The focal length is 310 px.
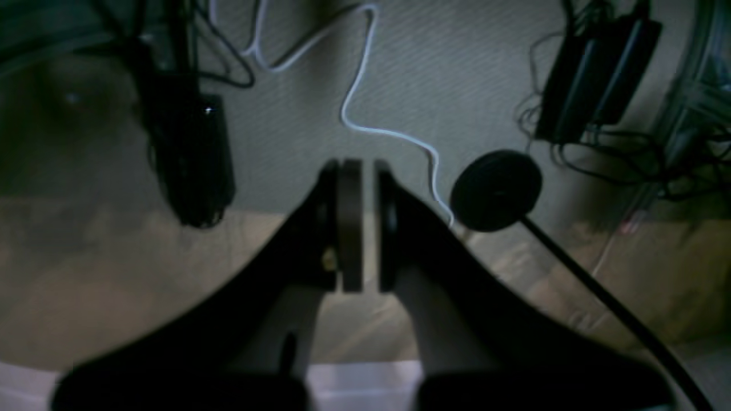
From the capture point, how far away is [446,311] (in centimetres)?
6.4

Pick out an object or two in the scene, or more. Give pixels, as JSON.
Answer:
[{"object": "white cable", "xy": [369, 129]}, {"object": "round black disc", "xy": [496, 190]}, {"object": "black power brick", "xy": [596, 77]}, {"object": "dark block", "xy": [191, 153]}]
